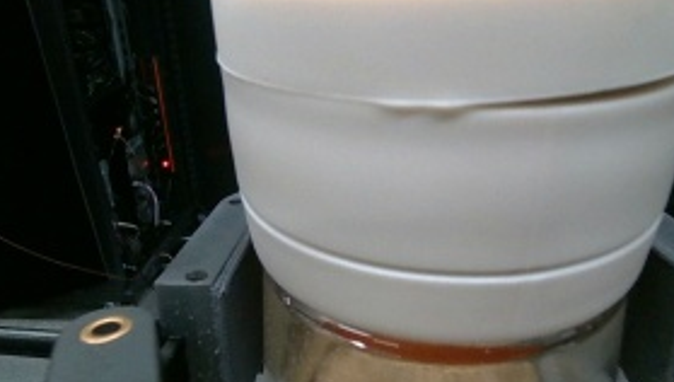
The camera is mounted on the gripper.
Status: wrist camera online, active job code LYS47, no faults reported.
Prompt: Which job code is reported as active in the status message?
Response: LYS47

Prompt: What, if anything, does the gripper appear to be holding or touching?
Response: A clear container with a white top

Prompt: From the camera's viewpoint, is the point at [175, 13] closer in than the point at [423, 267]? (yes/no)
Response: No

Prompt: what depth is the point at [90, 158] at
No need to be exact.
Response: I'd say 143 cm.

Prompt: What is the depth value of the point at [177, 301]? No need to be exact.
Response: 7 cm from the camera.

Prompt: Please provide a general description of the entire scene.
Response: A large, rounded white top sits on a clear container in the foreground, with dark grey parts on either side of it. The background on the left is mostly dark, with some wires, a thin orange-red line and a small glowing red light.

